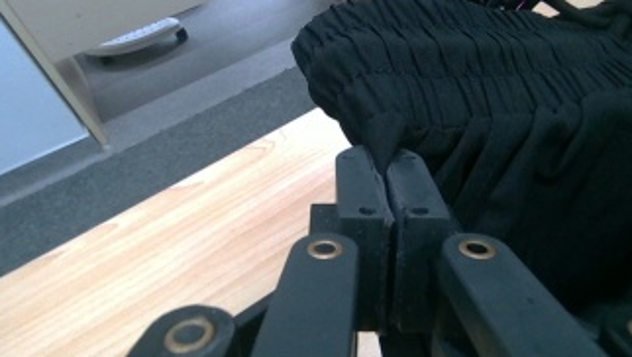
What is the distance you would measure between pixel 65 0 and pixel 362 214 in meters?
1.370

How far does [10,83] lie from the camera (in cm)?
118.8

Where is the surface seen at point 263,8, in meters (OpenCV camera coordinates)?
(-0.233, -0.766, 1.892)

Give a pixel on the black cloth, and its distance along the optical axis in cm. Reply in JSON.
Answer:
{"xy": [546, 99], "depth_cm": 14.8}

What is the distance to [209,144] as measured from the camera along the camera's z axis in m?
1.357

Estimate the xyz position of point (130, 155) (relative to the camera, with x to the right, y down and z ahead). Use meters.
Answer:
(-0.593, -0.074, 1.383)

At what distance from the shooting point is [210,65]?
165.8cm

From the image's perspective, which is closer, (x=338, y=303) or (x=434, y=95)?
(x=338, y=303)

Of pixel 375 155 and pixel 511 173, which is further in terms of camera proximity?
pixel 511 173

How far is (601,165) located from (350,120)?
95mm

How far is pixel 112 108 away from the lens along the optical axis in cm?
157.4

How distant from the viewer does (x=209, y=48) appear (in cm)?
174.8

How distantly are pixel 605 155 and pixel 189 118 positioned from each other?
4.687 ft

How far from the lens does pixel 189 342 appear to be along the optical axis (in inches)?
2.30

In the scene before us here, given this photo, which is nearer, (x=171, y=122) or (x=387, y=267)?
(x=387, y=267)

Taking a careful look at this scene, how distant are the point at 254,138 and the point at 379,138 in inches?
49.18

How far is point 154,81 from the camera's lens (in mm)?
1654

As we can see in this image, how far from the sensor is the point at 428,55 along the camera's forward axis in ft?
0.477
